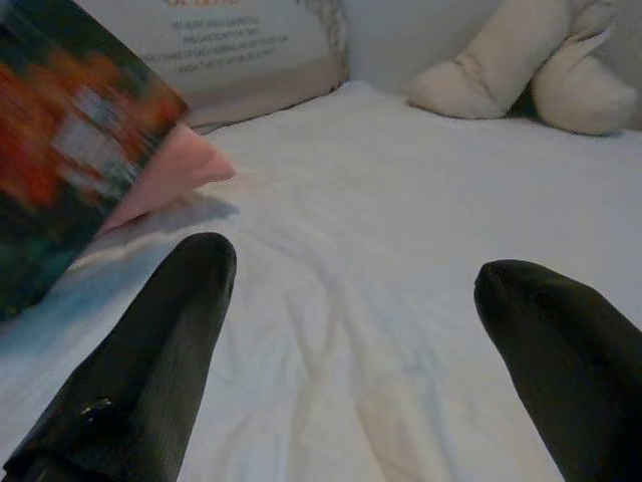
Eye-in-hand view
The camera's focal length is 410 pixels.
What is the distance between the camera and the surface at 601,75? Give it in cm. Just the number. 83.1
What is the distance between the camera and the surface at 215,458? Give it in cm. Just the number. 22.7
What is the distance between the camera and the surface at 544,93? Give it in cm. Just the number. 88.2
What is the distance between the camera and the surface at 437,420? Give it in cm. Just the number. 25.5
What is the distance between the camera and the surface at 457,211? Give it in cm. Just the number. 51.5
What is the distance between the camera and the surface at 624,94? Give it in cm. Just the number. 82.2
